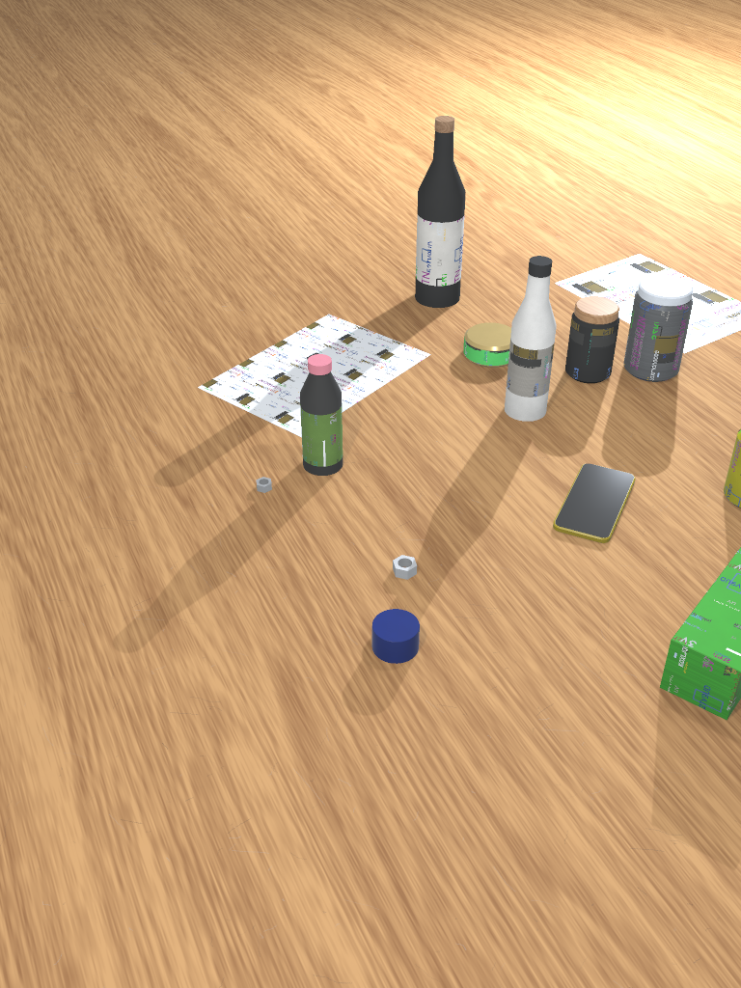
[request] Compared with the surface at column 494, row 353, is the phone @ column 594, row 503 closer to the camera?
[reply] Yes
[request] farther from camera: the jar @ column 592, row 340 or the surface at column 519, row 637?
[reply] The jar @ column 592, row 340
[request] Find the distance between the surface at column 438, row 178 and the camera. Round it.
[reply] 1.7 metres
